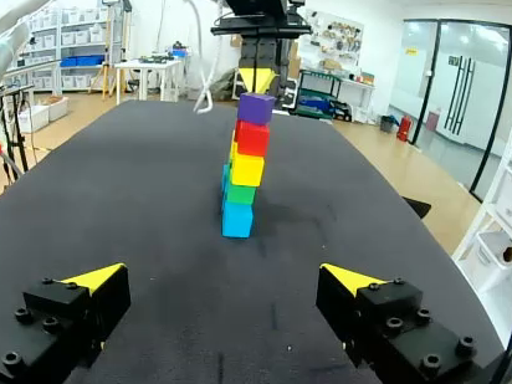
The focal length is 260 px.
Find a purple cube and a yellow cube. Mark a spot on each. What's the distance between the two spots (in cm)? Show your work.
Purple cube: at (256, 107), depth ≈ 27.1 cm
Yellow cube: at (247, 167), depth ≈ 27.7 cm
Gap across the image ≈ 6.4 cm
Depth gap = 27.7 - 27.1 = 0.6 cm
Total distance = √(gap across the image² + depth gap²) = √(6.4² + 0.6²) = 6.4 cm
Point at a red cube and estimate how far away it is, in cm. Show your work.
Position in the image: (251, 136)
Edge pixels: (236, 136), (268, 140)
Span in the image = √((268 - 236)² + (140 - 136)²) = 32 px
Physical span ≈ 3.4 cm
Distance from the camera = focal length · physical span / span in the image = 260 · 3.4 / 32 = 27.6 cm
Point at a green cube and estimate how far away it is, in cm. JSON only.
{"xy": [237, 194], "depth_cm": 28.8}
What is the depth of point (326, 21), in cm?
388.8
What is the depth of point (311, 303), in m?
0.219
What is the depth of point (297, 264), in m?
0.267
